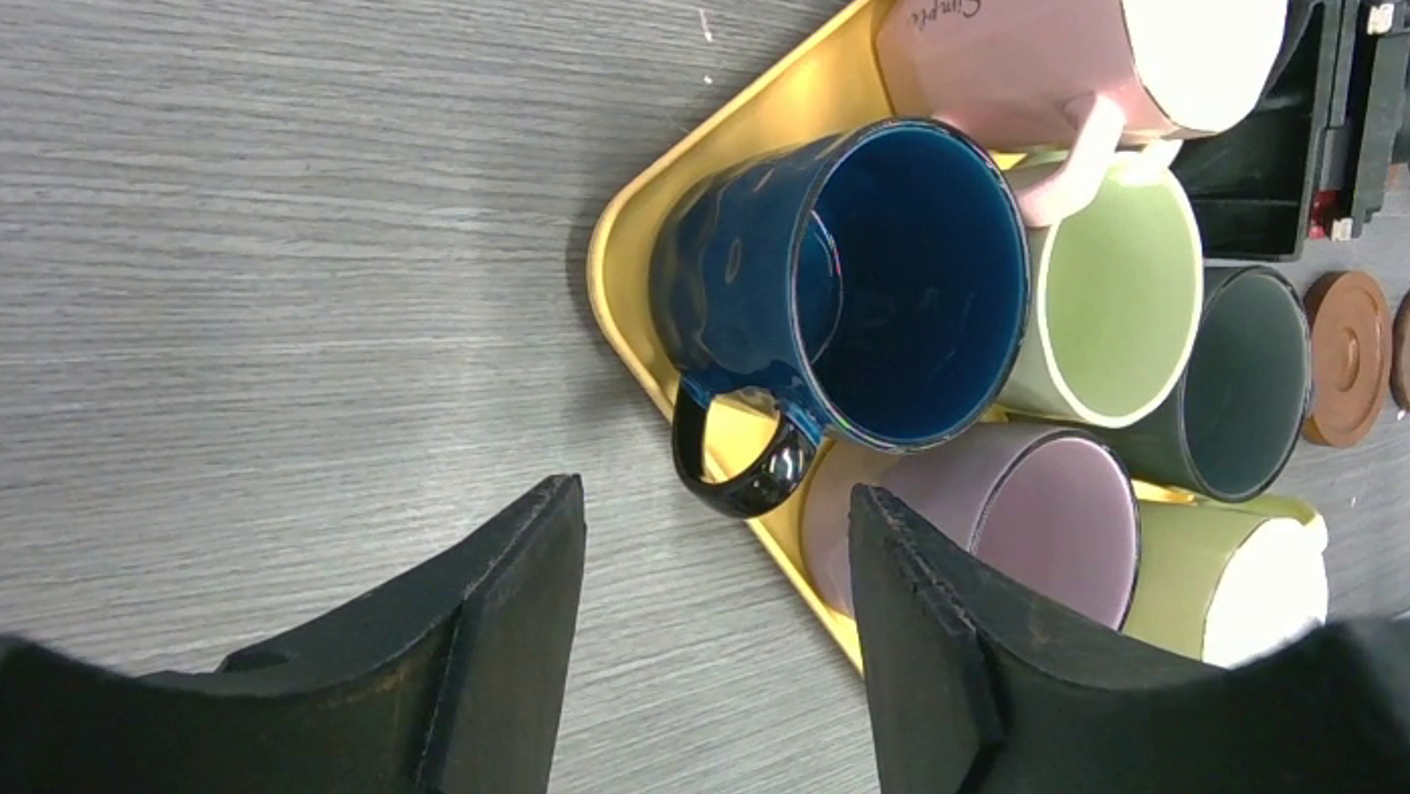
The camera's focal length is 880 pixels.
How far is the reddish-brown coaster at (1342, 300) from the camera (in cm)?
54.9
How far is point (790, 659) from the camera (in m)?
0.34
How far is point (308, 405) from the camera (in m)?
0.24
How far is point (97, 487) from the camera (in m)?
0.21
